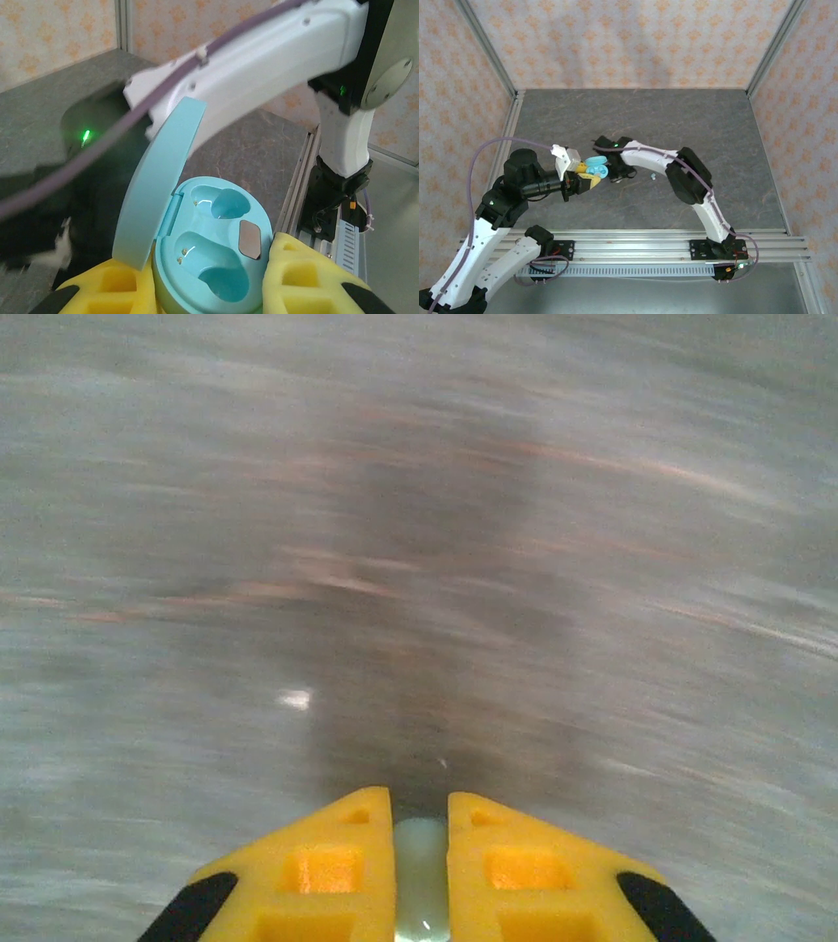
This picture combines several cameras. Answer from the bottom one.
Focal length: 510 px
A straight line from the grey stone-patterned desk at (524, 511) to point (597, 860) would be 5.1 cm long.
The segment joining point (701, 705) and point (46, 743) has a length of 12.2 cm.
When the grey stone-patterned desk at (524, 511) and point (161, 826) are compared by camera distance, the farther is point (161, 826).
